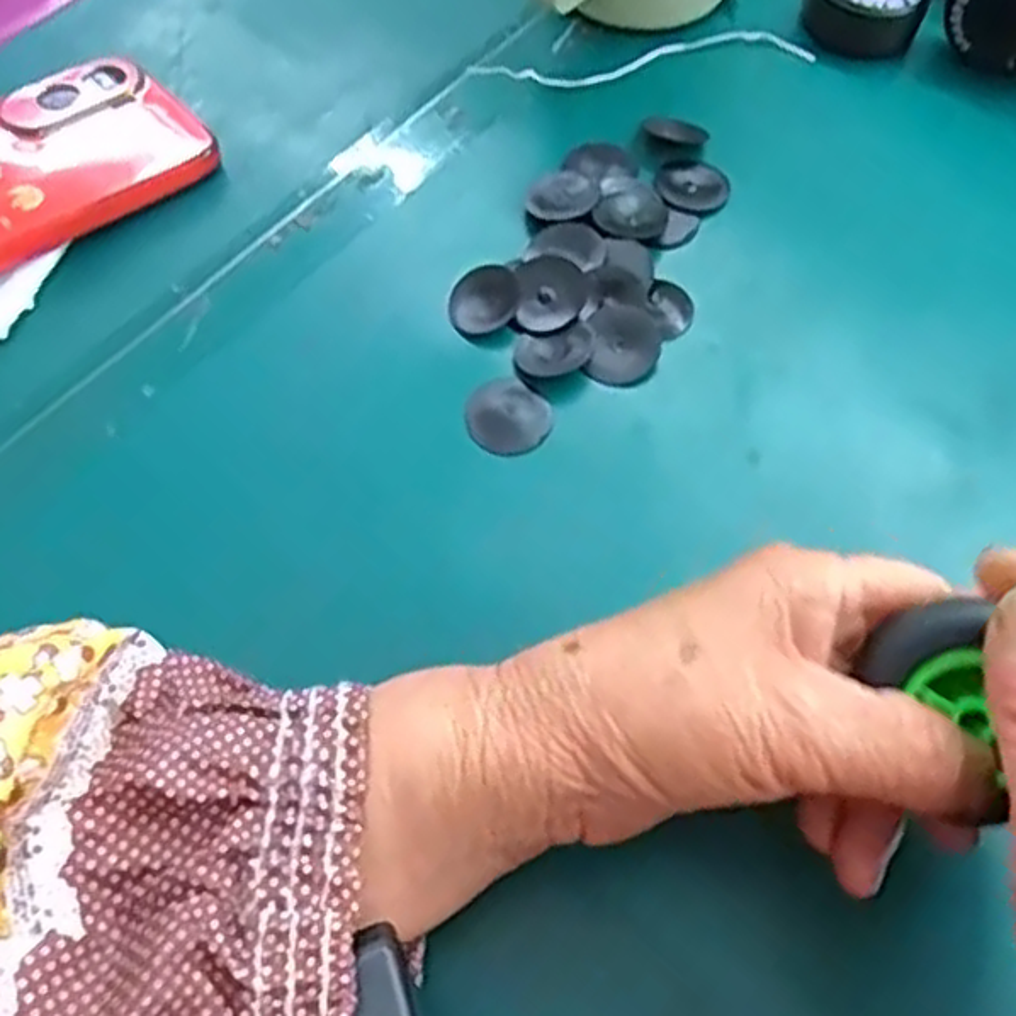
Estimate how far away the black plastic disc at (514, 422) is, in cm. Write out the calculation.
Opposite edges: (464, 417), (552, 417)
Actual span ≈ 2.9 cm
Span in pixels = 552 − 464 = 88 px
Focal length ≈ 1030 px
Distance from the camera = focal length × actual span ÷ span in pixels = 1030 × 2.9 ÷ 88 = 33.9 cm
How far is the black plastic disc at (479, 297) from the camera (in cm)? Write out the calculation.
Opposite edges: (483, 264), (483, 338)
Actual span ≈ 2.6 cm
Span in pixels = 338 − 264 = 74 px
Distance from the camera = focal length × actual span ÷ span in pixels = 1030 × 2.6 ÷ 74 = 36.2 cm
